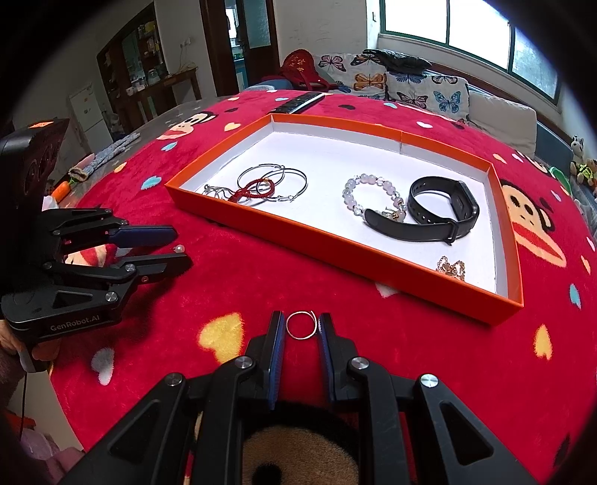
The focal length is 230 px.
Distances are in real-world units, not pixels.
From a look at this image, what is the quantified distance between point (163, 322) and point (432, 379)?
6.20 inches

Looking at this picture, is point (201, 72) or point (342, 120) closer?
point (342, 120)

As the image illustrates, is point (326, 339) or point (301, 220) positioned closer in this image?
point (326, 339)

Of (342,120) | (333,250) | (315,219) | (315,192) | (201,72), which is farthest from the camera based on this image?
(201,72)

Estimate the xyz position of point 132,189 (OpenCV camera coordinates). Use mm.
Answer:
(-237, -97, 250)

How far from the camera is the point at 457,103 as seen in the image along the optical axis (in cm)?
98.4

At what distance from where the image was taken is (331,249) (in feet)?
0.442

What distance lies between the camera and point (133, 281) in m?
0.114

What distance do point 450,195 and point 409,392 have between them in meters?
0.184

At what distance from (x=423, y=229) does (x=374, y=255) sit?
59 mm

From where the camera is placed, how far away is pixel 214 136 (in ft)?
1.044

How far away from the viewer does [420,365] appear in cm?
10.5

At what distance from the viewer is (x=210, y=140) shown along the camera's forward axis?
0.312 m

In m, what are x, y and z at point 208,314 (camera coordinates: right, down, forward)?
(-0.059, 0.036, 0.136)

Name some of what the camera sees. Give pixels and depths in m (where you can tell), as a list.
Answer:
- orange tray (335, 243): 0.127 m
- thin silver ring (300, 324)

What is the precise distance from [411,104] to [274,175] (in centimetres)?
150.8

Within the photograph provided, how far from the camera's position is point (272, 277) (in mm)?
150

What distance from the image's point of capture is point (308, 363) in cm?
11.4
